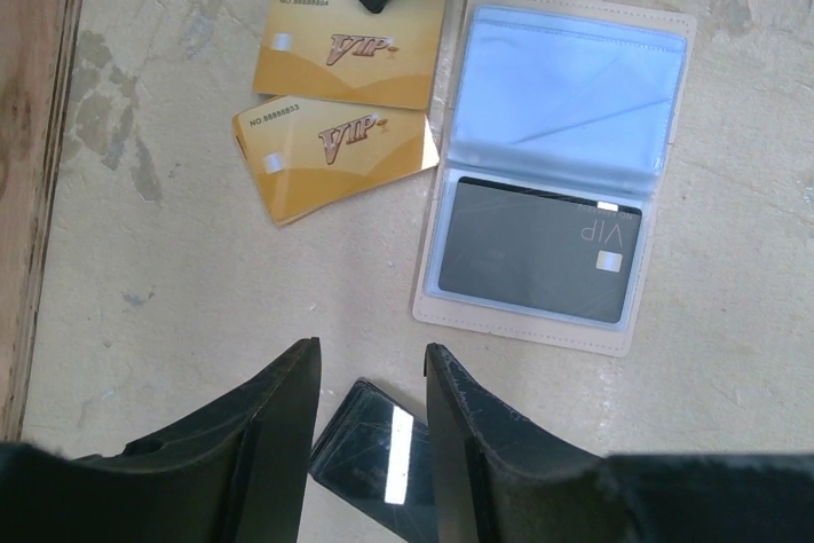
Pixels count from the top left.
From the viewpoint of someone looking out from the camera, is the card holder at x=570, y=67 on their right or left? right
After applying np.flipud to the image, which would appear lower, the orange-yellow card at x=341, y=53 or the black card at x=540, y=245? the orange-yellow card
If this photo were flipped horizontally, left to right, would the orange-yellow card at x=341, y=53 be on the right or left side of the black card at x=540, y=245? right
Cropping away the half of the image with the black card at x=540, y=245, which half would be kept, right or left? left
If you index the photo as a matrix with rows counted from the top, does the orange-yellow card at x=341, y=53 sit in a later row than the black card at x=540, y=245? no
